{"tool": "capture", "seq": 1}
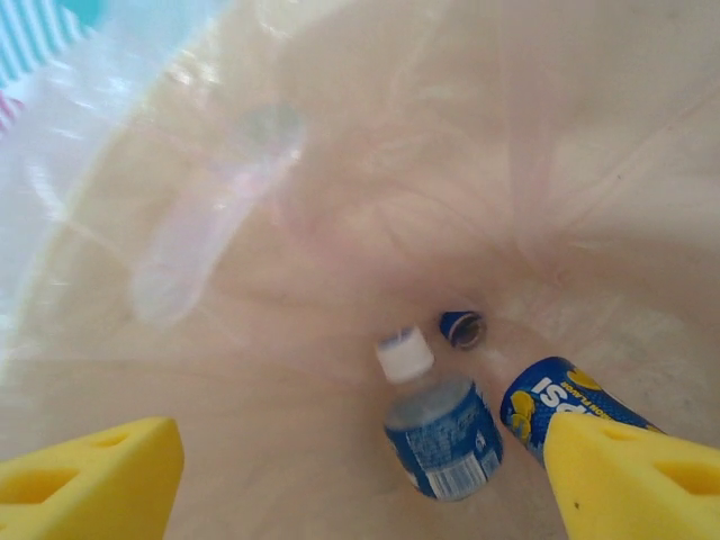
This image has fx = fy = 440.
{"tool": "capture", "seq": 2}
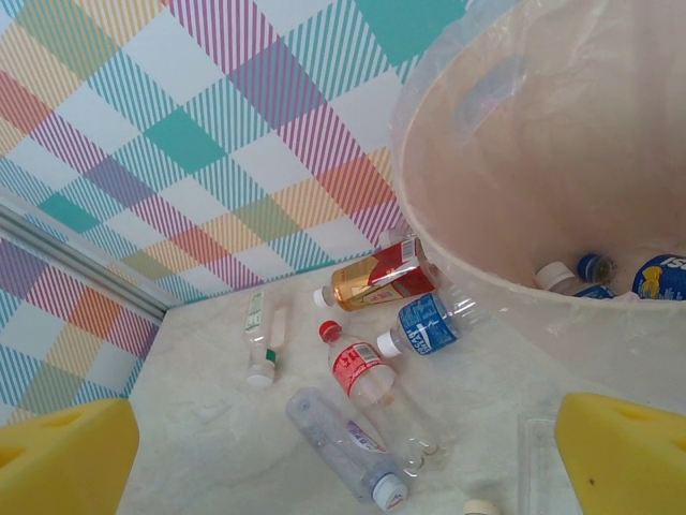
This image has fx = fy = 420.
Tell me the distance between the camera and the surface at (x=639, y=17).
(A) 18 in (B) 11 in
(B)
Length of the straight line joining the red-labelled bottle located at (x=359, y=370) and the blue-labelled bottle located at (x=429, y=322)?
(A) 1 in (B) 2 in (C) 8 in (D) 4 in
(D)
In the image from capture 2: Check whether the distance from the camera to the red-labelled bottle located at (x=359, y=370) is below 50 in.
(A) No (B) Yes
(B)
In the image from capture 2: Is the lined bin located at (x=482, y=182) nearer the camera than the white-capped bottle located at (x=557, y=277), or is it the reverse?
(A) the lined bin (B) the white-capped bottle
(A)
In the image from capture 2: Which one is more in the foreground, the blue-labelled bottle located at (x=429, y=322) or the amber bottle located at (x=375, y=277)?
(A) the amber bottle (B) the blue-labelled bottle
(B)
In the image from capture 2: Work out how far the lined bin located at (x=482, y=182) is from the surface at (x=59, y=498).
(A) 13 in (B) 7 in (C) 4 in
(A)
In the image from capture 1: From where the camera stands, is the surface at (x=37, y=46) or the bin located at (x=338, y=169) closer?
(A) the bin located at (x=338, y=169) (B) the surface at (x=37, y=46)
(A)
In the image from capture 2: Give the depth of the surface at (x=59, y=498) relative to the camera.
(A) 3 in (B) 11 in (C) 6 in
(A)
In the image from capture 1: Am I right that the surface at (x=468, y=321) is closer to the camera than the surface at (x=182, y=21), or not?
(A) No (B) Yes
(A)
